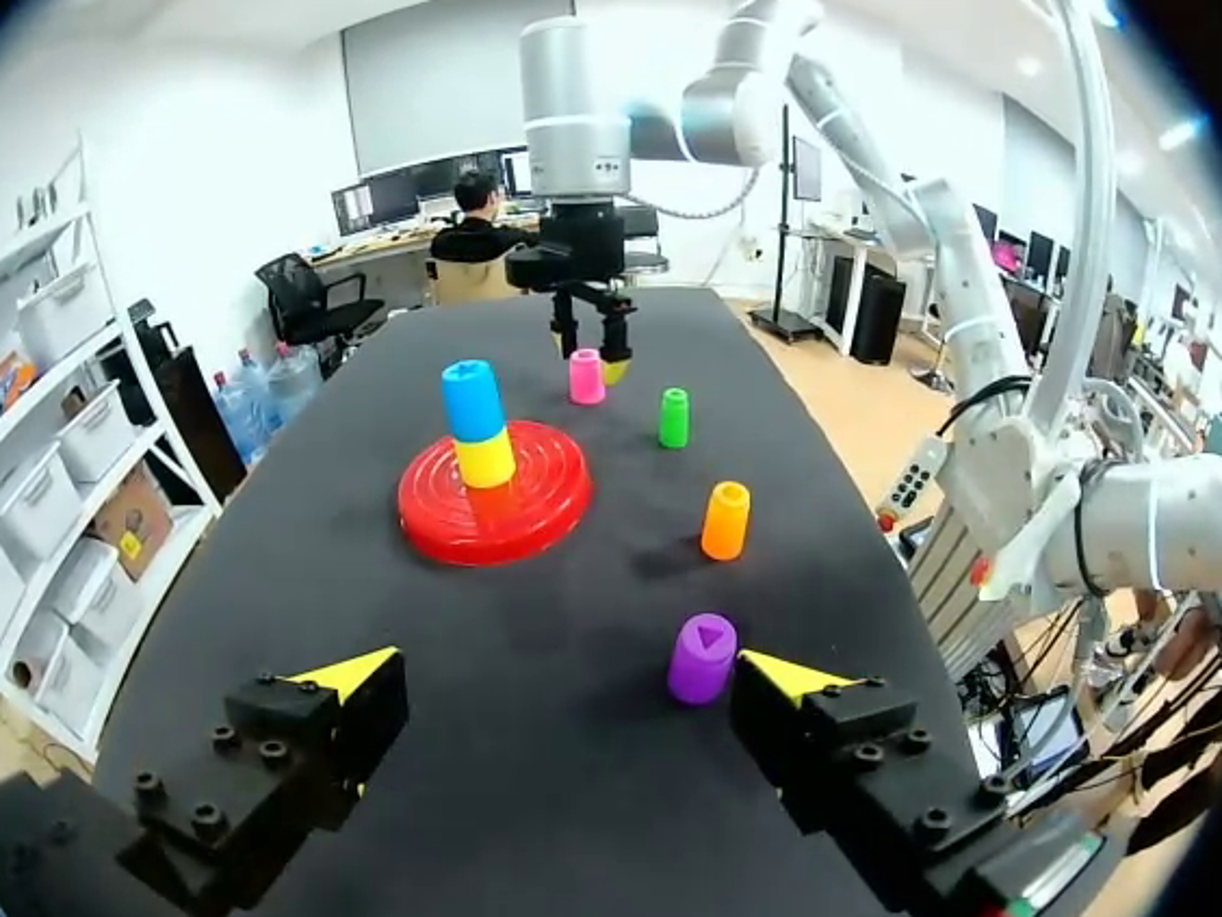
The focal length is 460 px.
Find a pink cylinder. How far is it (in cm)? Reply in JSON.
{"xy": [588, 376], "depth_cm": 49.7}
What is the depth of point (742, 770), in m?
0.205
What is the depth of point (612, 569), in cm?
33.2
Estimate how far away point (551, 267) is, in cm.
37.9
